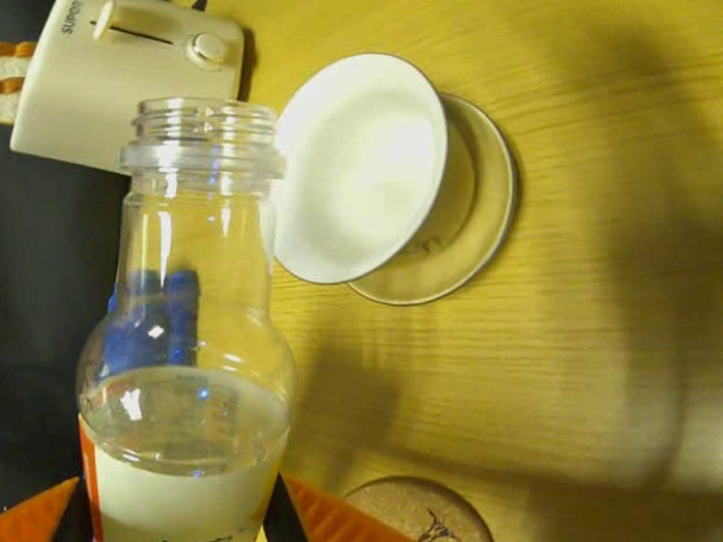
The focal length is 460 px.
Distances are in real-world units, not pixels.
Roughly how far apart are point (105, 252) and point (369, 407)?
396mm

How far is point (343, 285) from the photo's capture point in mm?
211

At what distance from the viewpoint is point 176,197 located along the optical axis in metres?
0.088

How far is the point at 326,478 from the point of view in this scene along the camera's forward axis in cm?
19.0

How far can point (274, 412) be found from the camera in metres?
0.102

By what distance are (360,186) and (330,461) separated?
0.136 metres

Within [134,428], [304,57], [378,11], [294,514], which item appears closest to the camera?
[134,428]

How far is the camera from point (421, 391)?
0.170m

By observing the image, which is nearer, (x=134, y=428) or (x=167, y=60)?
(x=134, y=428)

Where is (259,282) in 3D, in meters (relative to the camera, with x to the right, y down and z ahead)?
(-0.024, 0.003, 0.103)

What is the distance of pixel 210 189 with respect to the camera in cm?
9.0

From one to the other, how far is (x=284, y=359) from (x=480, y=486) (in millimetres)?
96

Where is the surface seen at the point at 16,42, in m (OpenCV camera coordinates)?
(-0.357, -0.324, 0.341)

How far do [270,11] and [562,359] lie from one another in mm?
363

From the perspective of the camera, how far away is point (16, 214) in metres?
0.362

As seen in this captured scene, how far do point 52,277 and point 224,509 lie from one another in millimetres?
419

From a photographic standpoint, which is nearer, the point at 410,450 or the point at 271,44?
the point at 410,450

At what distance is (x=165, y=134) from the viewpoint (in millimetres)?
87

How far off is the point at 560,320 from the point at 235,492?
116 mm

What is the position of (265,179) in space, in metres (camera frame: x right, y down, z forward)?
(-0.021, -0.024, 0.098)

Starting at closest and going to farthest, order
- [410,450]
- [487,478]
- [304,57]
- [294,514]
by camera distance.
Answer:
[294,514] → [487,478] → [410,450] → [304,57]

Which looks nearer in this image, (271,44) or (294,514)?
(294,514)

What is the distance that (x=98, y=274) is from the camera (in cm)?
43.1
